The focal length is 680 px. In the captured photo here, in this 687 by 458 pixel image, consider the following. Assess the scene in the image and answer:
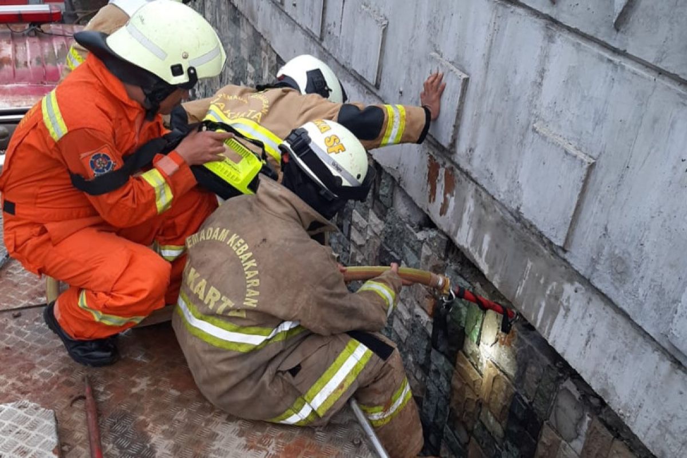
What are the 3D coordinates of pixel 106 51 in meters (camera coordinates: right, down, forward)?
(-1.09, -0.81, 3.10)

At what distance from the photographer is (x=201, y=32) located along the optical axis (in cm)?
328

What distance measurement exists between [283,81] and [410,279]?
1.68m

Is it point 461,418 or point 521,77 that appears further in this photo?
point 461,418

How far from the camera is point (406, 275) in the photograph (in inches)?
149

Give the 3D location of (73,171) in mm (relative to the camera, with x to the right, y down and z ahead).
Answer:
(-1227, -261, 3084)

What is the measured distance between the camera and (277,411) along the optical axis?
10.6 ft

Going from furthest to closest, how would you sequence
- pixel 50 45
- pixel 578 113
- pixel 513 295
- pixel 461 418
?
1. pixel 50 45
2. pixel 461 418
3. pixel 513 295
4. pixel 578 113

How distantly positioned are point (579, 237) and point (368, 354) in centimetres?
113

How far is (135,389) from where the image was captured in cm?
340

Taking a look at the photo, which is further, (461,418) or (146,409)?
(461,418)

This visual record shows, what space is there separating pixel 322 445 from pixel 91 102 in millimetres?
1899

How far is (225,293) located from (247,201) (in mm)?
474

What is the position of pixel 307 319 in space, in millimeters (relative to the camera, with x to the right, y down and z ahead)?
(-163, 410, 3088)

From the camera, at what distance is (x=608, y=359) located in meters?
2.97

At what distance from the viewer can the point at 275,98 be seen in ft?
13.5

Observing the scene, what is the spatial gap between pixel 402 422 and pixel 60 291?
2.07 m

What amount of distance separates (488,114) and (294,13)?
333cm

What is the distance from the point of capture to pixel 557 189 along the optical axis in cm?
313

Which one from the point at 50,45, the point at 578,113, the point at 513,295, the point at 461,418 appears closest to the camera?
the point at 578,113

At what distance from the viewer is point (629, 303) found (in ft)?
9.14

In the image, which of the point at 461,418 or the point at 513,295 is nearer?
the point at 513,295

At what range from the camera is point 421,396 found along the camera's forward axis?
4.84 m
